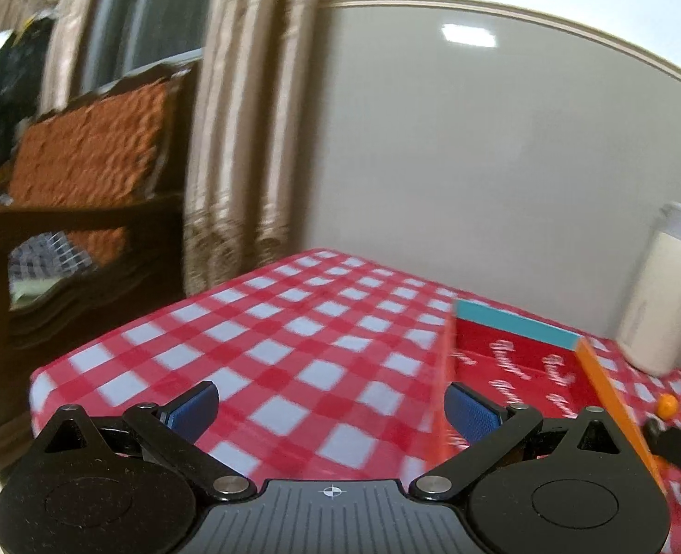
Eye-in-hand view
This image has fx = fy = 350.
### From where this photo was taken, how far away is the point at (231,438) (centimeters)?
20.4 centimeters

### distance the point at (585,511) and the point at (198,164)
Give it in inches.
27.5 inches

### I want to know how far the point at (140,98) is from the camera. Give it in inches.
26.8 inches

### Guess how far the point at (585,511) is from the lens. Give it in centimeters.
4.1 centimeters

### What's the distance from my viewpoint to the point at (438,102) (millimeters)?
554 millimeters

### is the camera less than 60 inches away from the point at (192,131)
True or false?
True

